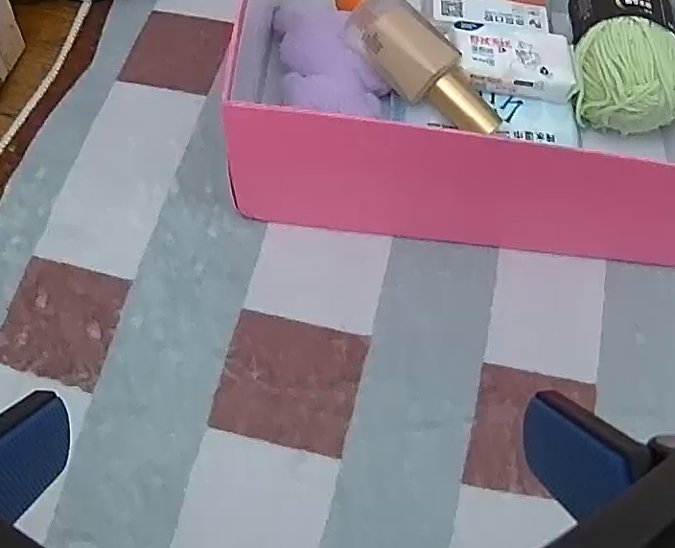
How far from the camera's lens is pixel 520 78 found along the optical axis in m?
0.418

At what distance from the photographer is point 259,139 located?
1.098 feet

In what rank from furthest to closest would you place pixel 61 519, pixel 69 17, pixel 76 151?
pixel 69 17 > pixel 76 151 > pixel 61 519

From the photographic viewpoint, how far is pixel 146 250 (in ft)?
1.306

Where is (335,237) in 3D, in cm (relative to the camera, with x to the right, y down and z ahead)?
(-0.1, -2.1, 41.0)

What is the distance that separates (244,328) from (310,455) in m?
0.078

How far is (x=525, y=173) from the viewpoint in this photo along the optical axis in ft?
1.106

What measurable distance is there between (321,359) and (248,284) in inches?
2.32

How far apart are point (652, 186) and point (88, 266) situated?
12.08 inches

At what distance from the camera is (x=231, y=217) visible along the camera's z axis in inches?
16.18

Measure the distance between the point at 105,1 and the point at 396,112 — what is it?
0.764 ft

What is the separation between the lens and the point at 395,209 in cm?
38.2

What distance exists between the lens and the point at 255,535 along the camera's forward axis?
33.7 cm

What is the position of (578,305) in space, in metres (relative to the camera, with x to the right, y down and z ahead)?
(0.141, 0.019, 0.403)

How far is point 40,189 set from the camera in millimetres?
411

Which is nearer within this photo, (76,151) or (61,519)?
(61,519)

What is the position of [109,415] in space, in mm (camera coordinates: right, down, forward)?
(-118, 75, 356)

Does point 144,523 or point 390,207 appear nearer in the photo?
point 144,523

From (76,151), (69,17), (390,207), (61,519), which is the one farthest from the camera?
(69,17)

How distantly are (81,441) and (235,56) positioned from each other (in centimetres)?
21.0

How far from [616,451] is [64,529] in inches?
12.00

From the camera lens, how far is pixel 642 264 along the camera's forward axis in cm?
41.7
